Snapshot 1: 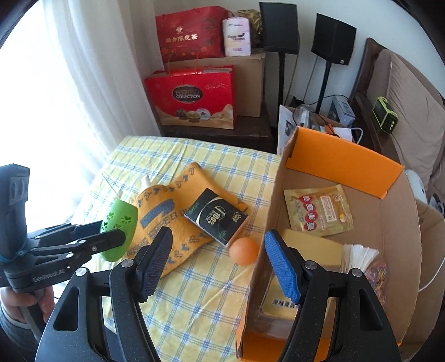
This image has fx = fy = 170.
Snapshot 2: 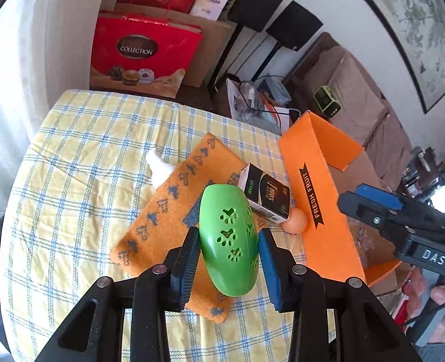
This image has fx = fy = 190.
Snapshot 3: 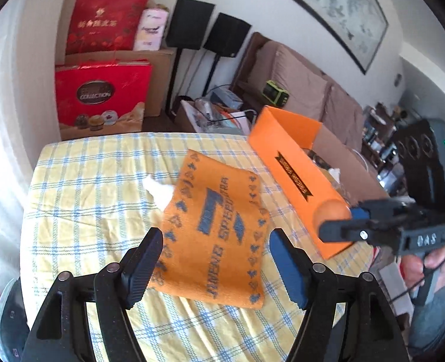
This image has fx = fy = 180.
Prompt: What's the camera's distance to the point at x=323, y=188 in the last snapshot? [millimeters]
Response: 230

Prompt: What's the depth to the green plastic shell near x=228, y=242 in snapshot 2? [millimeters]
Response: 103

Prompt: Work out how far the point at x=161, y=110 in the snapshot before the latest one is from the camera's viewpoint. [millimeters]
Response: 264

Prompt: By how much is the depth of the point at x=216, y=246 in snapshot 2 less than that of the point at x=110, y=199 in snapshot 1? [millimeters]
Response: 192

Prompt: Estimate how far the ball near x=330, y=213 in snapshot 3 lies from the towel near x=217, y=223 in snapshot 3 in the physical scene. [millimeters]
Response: 161

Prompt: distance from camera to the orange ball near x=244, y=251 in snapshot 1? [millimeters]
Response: 196

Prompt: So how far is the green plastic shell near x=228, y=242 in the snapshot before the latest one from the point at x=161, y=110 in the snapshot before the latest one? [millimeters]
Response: 233

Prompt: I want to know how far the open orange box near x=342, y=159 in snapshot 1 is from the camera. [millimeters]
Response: 222

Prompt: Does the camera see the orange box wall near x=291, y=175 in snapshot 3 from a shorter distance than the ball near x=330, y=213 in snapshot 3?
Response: No

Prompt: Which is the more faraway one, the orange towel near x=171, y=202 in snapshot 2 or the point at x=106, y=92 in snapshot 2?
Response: point at x=106, y=92 in snapshot 2

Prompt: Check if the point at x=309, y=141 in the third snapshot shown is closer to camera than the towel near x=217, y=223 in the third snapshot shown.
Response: No

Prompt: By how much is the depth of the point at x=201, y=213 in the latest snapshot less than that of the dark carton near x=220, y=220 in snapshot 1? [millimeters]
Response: 29

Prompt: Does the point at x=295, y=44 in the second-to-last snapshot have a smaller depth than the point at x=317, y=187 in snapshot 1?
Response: No

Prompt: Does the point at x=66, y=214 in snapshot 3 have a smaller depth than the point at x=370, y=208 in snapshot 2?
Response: No

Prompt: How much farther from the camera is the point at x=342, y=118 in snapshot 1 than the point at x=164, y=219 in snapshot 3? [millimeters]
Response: 412

